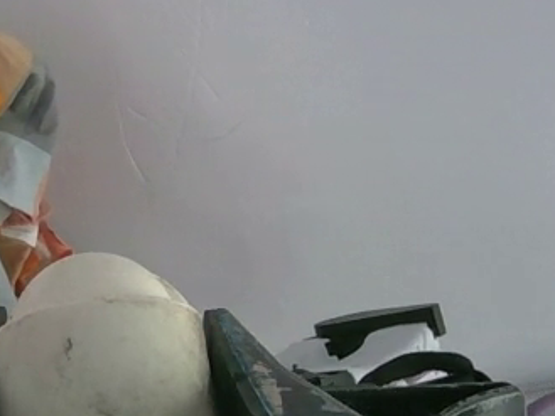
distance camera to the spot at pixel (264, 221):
0.86 m
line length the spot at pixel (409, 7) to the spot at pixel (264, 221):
0.27 m
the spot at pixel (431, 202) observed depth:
0.85 m
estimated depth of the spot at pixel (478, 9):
0.78 m
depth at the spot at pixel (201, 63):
0.79 m
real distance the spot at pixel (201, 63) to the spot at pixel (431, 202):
0.29 m
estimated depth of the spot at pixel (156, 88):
0.80 m
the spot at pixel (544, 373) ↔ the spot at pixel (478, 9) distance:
0.43 m
